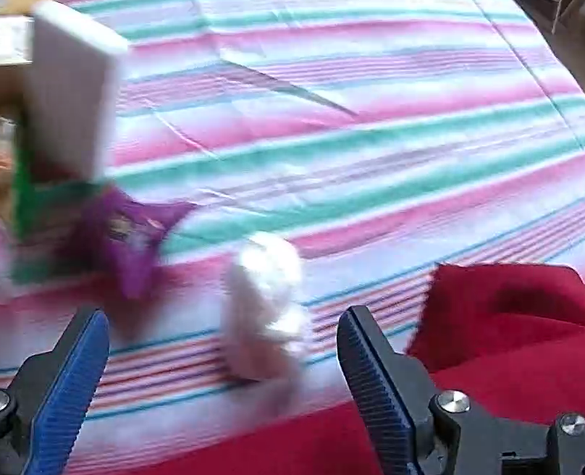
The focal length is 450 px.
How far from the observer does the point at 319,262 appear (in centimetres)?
25.4

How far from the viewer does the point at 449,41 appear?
385mm

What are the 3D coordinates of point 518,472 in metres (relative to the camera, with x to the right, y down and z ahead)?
(0.046, 0.047, 0.072)

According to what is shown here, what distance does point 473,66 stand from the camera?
37.6 centimetres

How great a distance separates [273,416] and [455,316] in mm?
104

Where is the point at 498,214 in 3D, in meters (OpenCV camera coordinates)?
(0.152, -0.013, 0.302)

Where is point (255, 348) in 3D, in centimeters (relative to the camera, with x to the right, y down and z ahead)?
(-1.6, 5.1, 20.1)

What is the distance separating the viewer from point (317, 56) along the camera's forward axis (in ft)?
1.085

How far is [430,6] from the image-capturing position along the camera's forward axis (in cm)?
40.6

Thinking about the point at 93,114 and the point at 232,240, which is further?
the point at 232,240

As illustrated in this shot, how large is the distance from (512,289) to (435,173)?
0.367ft

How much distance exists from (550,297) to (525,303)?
2.1 cm

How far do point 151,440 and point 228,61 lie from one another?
25.8 cm

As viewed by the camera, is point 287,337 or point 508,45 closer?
point 287,337

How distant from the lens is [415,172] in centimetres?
30.0

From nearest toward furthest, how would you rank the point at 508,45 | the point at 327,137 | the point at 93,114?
1. the point at 93,114
2. the point at 327,137
3. the point at 508,45

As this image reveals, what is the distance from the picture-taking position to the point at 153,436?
0.633 feet

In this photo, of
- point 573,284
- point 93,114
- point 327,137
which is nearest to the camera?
point 93,114

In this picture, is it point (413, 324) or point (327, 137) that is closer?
point (413, 324)

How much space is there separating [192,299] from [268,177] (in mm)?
89

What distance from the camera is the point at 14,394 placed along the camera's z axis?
0.073m

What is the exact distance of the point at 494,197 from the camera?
1.013 ft

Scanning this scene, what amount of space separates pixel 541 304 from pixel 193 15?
327 millimetres
